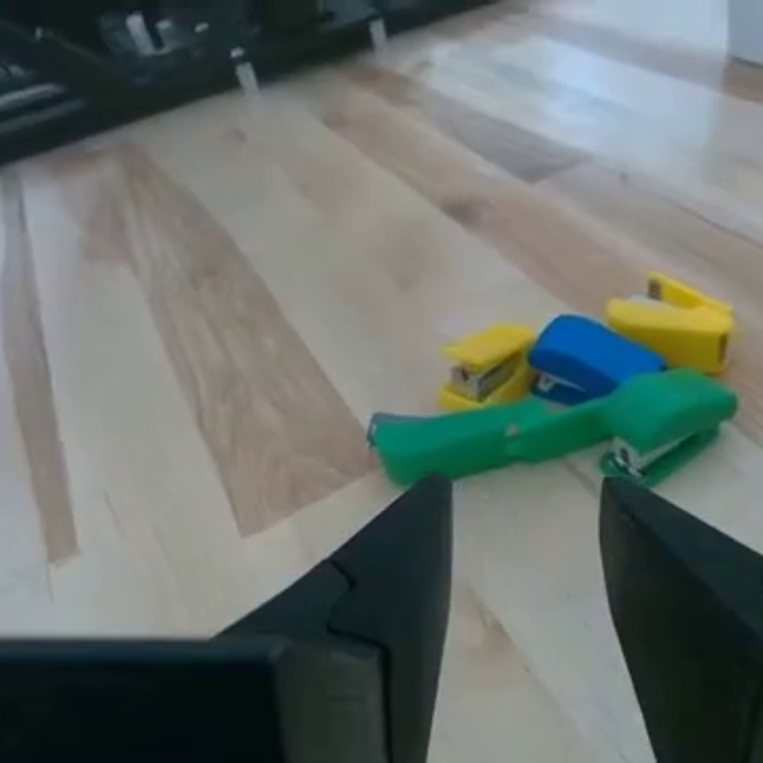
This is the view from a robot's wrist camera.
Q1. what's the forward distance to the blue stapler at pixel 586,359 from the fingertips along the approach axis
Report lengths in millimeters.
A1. 94 mm

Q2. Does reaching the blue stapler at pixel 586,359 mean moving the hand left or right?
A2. right

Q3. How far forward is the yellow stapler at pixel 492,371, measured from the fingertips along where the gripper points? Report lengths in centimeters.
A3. 10.0 cm

